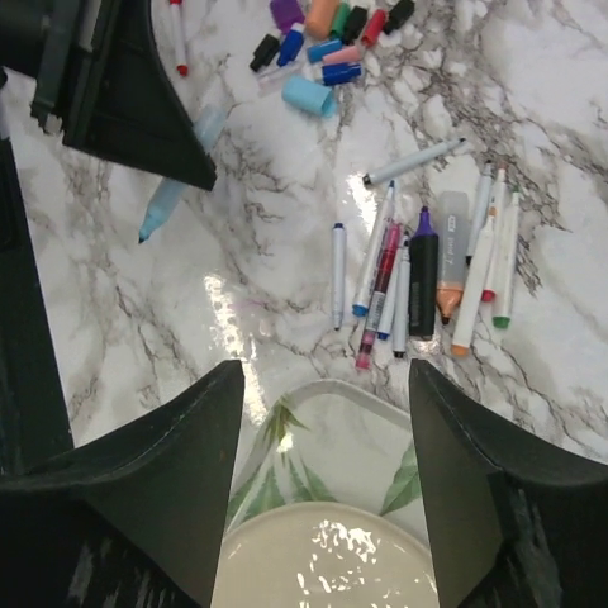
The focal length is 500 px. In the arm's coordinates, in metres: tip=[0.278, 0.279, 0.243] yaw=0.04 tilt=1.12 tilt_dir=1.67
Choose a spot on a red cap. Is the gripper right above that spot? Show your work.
Red cap: at (374, 28)
Spot straight below the gripper: (371, 405)
Gap right in the image ≈ 0.010 m
Gap up in the image ≈ 0.316 m
Image right, in the arm's axes = (cos(yaw), sin(yaw)) = (cos(0.04), sin(0.04)) = (0.999, 0.040)
Image up, in the arm's axes = (-sin(yaw), cos(yaw)) = (-0.040, 0.999)
Move = gap right · image right + gap up · image up = 0.010 · (0.999, 0.040) + 0.316 · (-0.040, 0.999) = (-0.003, 0.316) m
Target = tip + move = (0.278, 0.279) + (-0.003, 0.316) = (0.275, 0.595) m
Distance to move = √((-0.003)² + 0.316²) = 0.316 m
Lined up (within 0.02 m)? 0.316 ≥ 0.02, so no
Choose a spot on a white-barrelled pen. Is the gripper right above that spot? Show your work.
White-barrelled pen: at (388, 205)
Spot straight below the gripper: (371, 405)
Gap right in the image ≈ 0.016 m
Gap up in the image ≈ 0.155 m
Image right, in the arm's axes = (cos(yaw), sin(yaw)) = (cos(0.04), sin(0.04)) = (0.999, 0.040)
Image up, in the arm's axes = (-sin(yaw), cos(yaw)) = (-0.040, 0.999)
Move = gap right · image right + gap up · image up = 0.016 · (0.999, 0.040) + 0.155 · (-0.040, 0.999) = (0.010, 0.155) m
Target = tip + move = (0.278, 0.279) + (0.010, 0.155) = (0.288, 0.434) m
Distance to move = √(0.010² + 0.155²) = 0.155 m
Lined up (within 0.02 m)? 0.155 ≥ 0.02, so no
